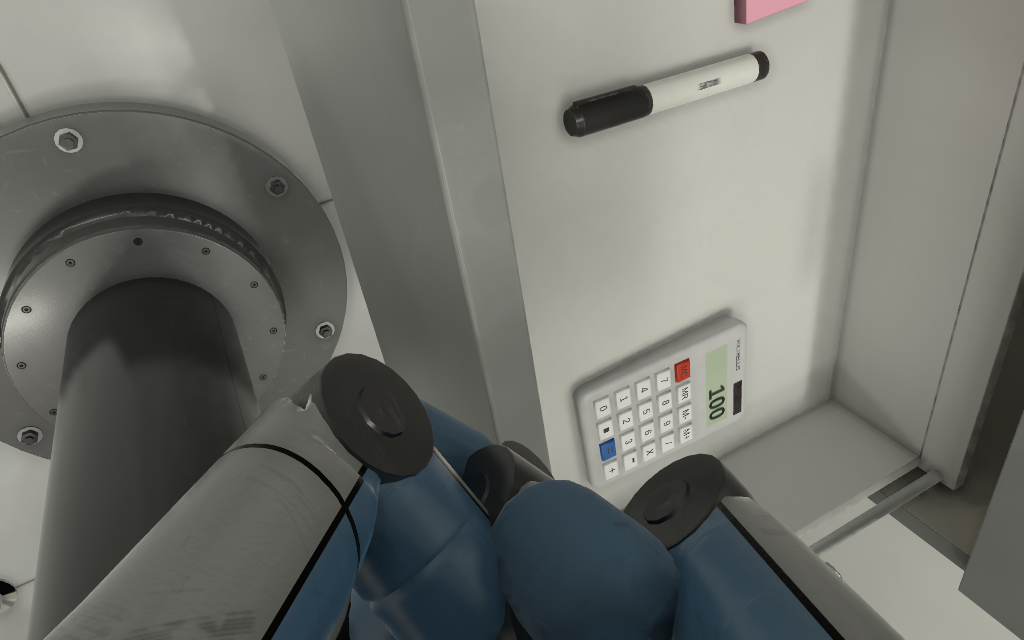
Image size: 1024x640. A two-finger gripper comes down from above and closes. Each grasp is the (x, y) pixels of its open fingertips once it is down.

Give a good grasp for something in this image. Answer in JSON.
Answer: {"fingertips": [[663, 55], [664, 121]]}

